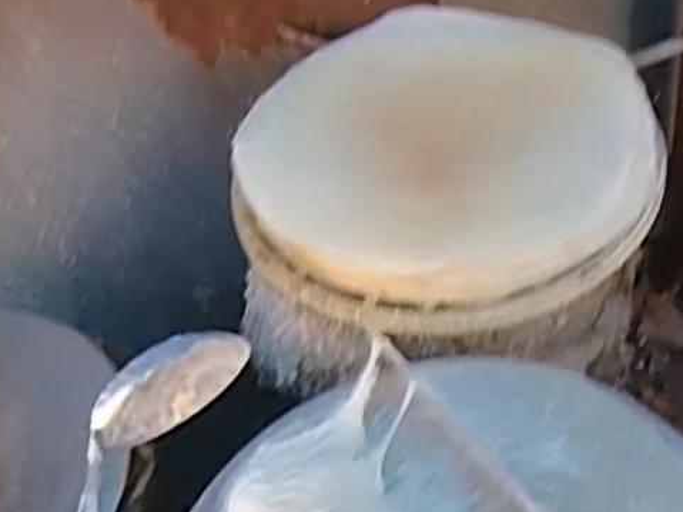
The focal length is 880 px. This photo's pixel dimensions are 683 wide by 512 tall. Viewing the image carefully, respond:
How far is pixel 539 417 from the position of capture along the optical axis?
611 mm

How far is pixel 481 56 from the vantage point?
2.821ft

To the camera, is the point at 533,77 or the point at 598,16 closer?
the point at 533,77

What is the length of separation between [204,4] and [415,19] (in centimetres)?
25.7

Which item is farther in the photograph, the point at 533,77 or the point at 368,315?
the point at 533,77

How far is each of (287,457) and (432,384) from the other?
0.386ft

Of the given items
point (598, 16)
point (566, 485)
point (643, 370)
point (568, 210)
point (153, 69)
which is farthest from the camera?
point (643, 370)

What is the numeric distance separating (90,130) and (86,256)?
0.168 meters

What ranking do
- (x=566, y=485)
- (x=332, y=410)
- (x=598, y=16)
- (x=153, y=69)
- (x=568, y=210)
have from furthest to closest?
(x=598, y=16)
(x=153, y=69)
(x=568, y=210)
(x=332, y=410)
(x=566, y=485)

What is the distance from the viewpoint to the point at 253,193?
80.6 cm

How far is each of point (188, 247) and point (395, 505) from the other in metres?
0.682

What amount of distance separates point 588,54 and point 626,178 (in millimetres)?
164

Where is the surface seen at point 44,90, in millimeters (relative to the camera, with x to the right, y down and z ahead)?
(-327, -185, 1029)

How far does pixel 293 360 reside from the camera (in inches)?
31.03

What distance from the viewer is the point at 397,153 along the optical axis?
787 mm

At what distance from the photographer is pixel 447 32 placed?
0.908 metres

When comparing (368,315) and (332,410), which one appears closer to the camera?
(332,410)

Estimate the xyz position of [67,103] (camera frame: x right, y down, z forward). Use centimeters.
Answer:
(-30.8, -17.4, 104.7)

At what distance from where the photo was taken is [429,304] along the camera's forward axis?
0.712 m

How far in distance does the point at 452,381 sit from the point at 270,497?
15.7 cm

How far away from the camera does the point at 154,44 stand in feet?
3.426

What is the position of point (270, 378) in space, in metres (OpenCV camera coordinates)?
(-0.063, 0.112, 0.812)

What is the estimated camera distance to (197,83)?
3.560ft
